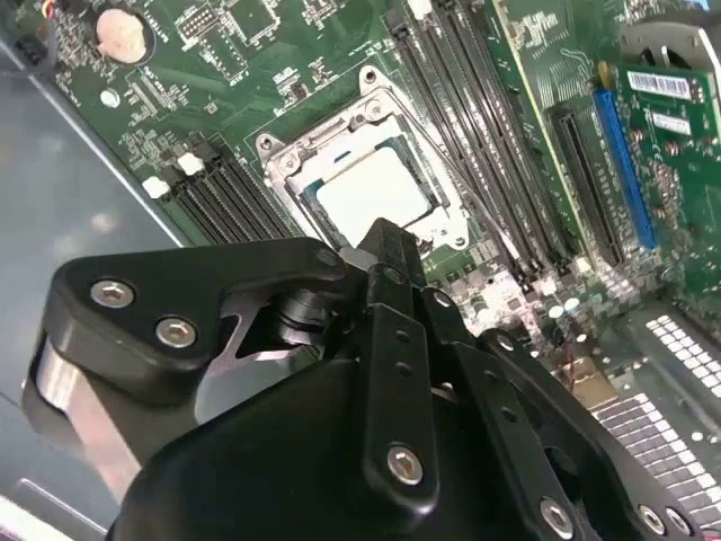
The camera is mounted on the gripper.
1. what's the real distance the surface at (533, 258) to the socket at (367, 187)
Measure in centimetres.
10.0
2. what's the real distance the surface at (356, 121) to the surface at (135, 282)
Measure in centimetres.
15.1
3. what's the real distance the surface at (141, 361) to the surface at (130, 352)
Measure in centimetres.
0.2
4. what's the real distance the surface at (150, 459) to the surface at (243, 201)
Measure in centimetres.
17.6
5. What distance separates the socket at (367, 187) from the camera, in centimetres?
21.4
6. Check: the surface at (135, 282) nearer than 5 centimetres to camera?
No.
